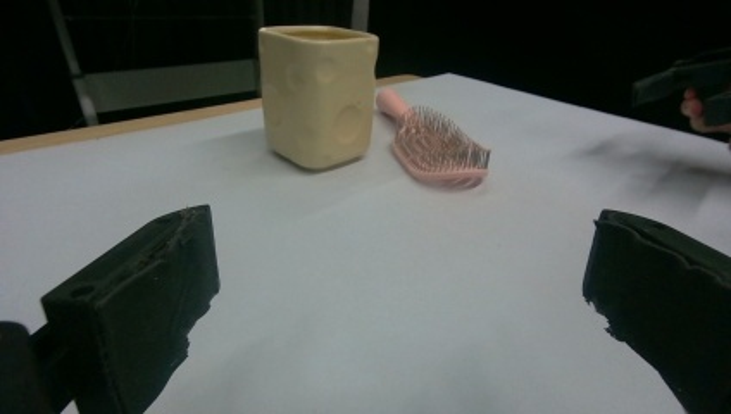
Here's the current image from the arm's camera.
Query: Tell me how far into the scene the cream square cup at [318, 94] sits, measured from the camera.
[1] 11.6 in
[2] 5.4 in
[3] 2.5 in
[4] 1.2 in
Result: 1
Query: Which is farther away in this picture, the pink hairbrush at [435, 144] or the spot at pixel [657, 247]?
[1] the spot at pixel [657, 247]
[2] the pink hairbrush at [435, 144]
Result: 2
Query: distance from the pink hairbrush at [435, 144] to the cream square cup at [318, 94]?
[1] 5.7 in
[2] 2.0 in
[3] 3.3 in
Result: 1
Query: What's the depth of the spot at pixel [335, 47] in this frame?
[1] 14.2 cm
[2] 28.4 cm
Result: 2
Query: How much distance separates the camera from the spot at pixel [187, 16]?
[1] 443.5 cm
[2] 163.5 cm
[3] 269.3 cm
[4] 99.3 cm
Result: 2
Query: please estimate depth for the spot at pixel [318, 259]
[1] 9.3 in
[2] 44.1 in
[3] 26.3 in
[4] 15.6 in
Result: 1
